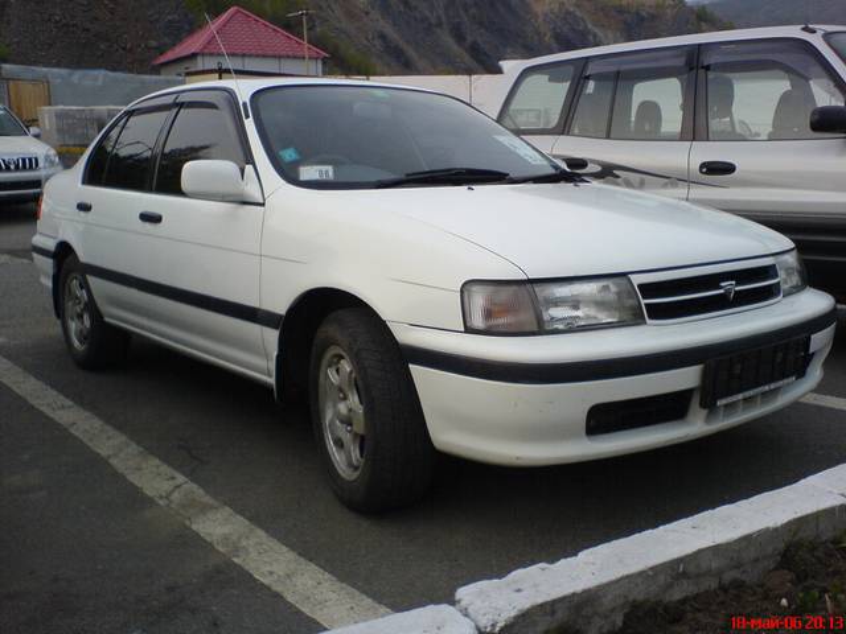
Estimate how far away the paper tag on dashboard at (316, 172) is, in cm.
398.6
